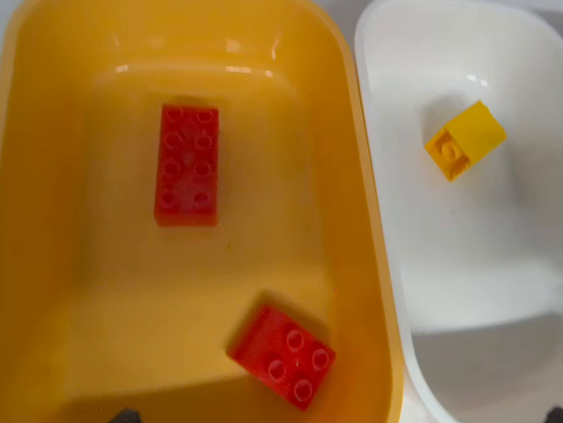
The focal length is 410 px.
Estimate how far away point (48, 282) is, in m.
0.193
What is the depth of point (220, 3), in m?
0.233
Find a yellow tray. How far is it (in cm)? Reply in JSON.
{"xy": [109, 304], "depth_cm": 21.2}
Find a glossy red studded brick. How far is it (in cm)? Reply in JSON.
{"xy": [279, 350], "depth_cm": 21.1}
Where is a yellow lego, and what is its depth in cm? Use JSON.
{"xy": [473, 133], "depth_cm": 27.4}
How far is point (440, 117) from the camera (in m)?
0.310
